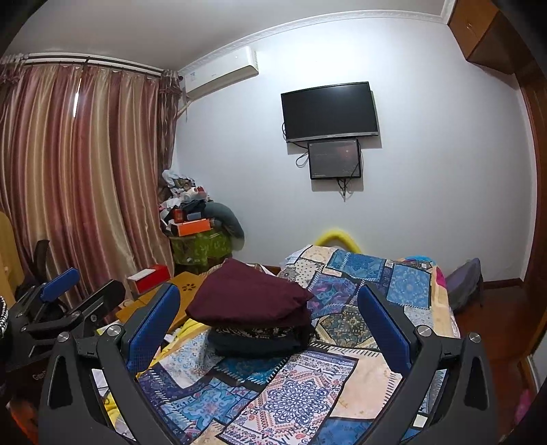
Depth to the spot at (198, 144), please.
Its depth is about 2.041 m.
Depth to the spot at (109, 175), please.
Its depth is about 1.417 m.
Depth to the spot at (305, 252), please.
Its depth is about 0.992 m.
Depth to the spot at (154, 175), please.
Its depth is about 1.833 m.
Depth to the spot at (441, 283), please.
Its depth is about 0.683 m.
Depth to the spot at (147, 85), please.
Its depth is about 1.657 m.
